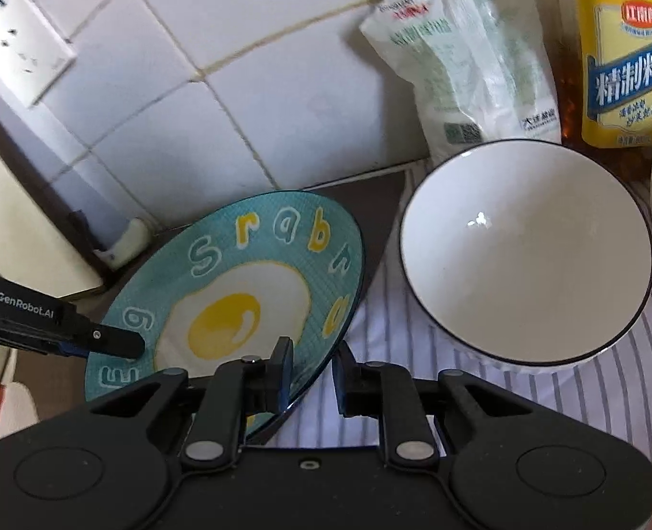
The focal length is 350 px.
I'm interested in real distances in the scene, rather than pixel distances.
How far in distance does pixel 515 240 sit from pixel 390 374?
0.375ft

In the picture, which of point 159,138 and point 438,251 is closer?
point 438,251

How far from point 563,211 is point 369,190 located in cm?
14.9

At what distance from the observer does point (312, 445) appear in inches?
6.70

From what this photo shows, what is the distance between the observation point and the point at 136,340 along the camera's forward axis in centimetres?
18.5

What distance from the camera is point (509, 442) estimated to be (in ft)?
0.18

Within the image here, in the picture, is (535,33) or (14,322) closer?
(14,322)

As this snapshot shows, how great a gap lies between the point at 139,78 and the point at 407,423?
0.28 metres

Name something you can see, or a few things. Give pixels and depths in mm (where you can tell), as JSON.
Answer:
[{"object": "striped cloth", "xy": [554, 396], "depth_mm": 135}, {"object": "white wall socket", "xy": [27, 49]}]

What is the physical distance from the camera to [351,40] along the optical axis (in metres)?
0.20

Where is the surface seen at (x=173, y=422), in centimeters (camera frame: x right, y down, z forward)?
(-3.5, 3.7, 7.2)

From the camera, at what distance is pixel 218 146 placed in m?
0.27

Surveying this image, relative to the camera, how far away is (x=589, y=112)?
0.494 ft

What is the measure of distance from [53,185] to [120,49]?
0.20 meters

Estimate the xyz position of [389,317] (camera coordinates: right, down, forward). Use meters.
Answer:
(0.036, 0.030, 0.197)

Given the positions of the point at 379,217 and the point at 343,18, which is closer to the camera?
the point at 343,18

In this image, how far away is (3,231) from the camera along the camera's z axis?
298mm

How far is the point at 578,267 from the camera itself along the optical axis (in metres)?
0.14
